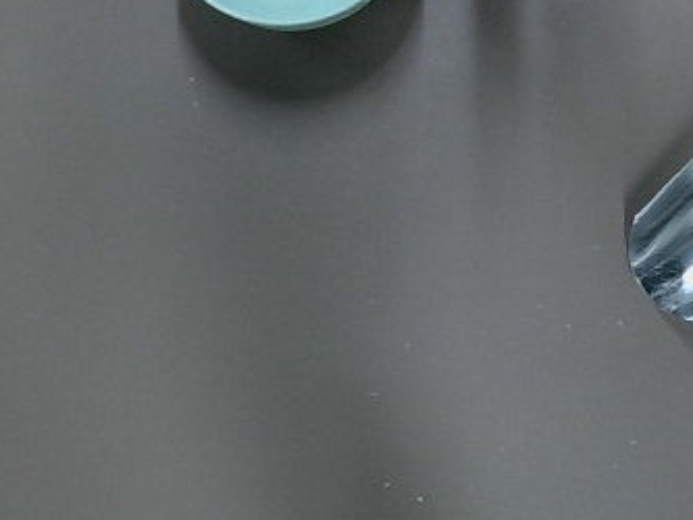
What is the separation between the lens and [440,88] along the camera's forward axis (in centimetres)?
52.8

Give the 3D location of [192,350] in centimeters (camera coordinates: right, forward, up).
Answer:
(-8.4, 53.4, -5.0)

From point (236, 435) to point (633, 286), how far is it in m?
0.23

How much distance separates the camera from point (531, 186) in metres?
0.52

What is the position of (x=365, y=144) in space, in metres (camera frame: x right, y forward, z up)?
(0.010, 0.531, 0.063)

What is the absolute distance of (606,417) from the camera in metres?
0.50

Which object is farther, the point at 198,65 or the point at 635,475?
the point at 198,65

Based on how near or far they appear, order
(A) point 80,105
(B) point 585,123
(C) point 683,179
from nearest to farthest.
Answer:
(C) point 683,179, (B) point 585,123, (A) point 80,105

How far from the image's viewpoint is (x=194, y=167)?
0.54 m

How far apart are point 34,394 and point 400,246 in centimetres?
21.9

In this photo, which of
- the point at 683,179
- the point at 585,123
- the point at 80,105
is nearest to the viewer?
the point at 683,179

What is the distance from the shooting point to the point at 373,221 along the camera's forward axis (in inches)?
20.75

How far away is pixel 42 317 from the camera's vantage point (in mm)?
546

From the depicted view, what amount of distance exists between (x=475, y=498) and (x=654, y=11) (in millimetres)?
280

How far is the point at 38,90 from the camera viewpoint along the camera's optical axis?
55.6cm

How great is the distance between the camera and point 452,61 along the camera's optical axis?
1.734 feet

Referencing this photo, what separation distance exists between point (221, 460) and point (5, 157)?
20.9 cm

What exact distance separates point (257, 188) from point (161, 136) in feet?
0.20

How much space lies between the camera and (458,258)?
0.52 m

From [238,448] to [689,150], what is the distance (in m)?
0.29

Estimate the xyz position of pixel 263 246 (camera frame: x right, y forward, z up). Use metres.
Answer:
(-0.045, 0.534, 0.007)

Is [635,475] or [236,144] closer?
[635,475]
